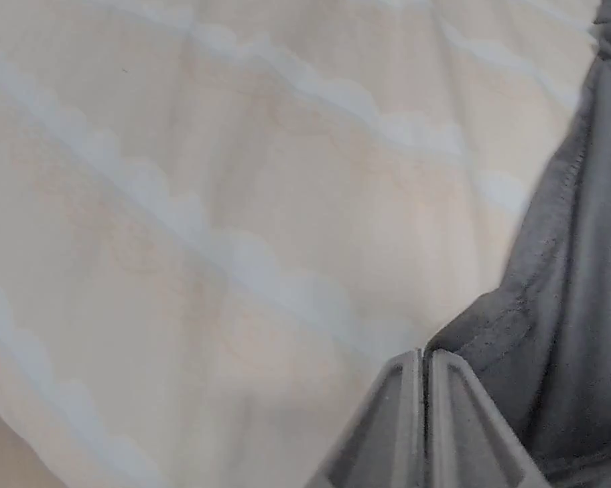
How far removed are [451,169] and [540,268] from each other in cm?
4.8

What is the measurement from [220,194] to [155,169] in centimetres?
3.0

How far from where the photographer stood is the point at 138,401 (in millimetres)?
109

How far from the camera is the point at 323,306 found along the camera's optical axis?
0.110m

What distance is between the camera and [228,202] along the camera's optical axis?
0.409 feet

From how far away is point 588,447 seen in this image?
0.264ft

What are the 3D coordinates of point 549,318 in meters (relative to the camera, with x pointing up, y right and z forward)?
(-0.027, 0.075, 0.093)

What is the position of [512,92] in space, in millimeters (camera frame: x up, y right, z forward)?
(66, 88, 124)

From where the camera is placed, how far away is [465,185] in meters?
0.114

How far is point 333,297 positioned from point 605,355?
0.308 ft

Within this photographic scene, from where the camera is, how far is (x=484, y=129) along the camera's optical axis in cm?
12.0

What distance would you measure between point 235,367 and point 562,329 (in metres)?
0.103

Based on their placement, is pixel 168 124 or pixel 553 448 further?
pixel 168 124

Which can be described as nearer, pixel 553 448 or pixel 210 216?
pixel 553 448

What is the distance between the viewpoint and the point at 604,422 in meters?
0.081

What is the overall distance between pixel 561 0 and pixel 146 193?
25.8cm

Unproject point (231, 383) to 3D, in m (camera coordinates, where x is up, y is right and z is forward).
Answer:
(-0.042, -0.023, 0.107)

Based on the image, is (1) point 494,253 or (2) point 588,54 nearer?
(1) point 494,253

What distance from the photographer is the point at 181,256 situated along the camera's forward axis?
121mm

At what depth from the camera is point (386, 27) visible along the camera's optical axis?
0.143 meters

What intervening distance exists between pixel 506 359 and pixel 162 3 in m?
0.236
